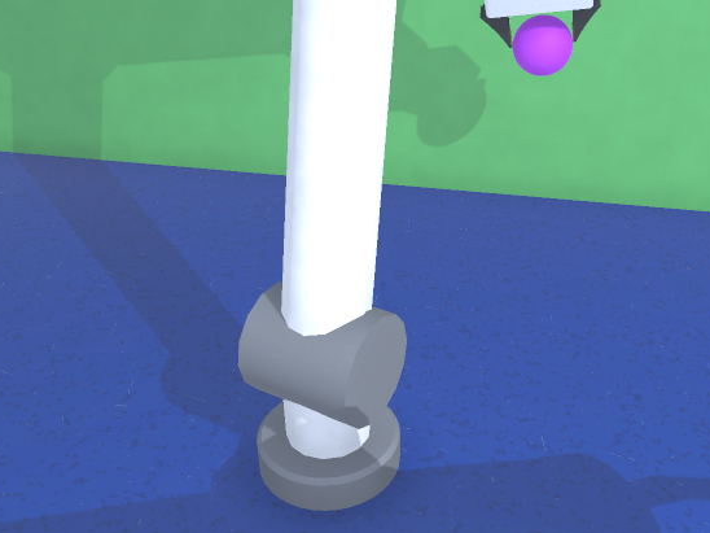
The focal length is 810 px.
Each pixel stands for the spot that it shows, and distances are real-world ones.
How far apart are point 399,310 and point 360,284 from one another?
0.31m

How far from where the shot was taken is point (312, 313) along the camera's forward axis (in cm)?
59.4

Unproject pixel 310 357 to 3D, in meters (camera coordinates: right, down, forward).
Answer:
(-0.032, 0.066, 0.597)

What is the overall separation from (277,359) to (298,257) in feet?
0.27

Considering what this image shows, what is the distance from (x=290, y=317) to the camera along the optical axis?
23.86 inches

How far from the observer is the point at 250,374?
24.91 inches

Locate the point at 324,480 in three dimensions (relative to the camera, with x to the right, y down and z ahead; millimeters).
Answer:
(-23, 166, 635)

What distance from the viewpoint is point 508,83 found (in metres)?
1.07

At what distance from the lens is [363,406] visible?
2.014 feet

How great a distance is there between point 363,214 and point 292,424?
0.19 meters

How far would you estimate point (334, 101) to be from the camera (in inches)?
21.07

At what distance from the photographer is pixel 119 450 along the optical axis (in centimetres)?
72.2

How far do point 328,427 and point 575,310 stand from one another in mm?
371

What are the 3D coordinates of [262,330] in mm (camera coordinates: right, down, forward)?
(-70, 48, 619)

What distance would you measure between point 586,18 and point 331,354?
0.49m

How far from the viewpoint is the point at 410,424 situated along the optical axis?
0.74 metres

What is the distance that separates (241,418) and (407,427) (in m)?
0.15

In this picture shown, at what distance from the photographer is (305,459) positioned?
65.3cm
